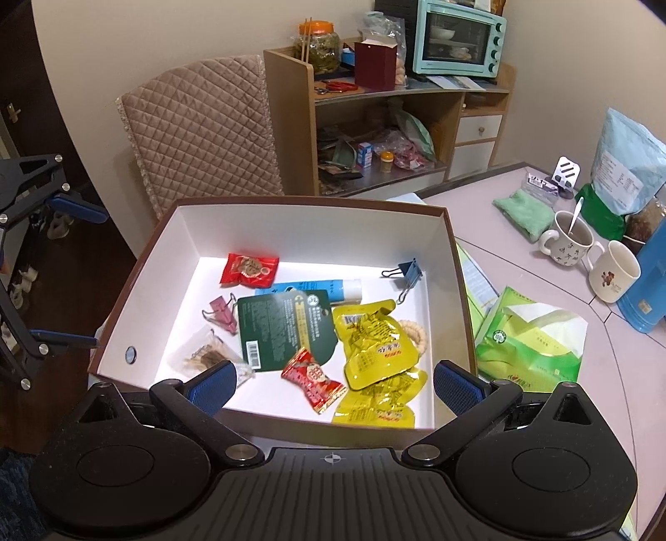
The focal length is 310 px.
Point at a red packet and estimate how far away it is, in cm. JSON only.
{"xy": [249, 268], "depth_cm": 40.8}
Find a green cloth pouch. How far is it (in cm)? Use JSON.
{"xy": [523, 211], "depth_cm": 49.0}
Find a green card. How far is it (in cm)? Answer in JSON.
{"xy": [282, 329], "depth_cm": 35.0}
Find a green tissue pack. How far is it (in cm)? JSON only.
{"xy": [528, 341], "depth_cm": 28.5}
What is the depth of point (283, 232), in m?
0.390
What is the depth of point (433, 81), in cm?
84.5
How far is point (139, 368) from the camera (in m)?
0.296
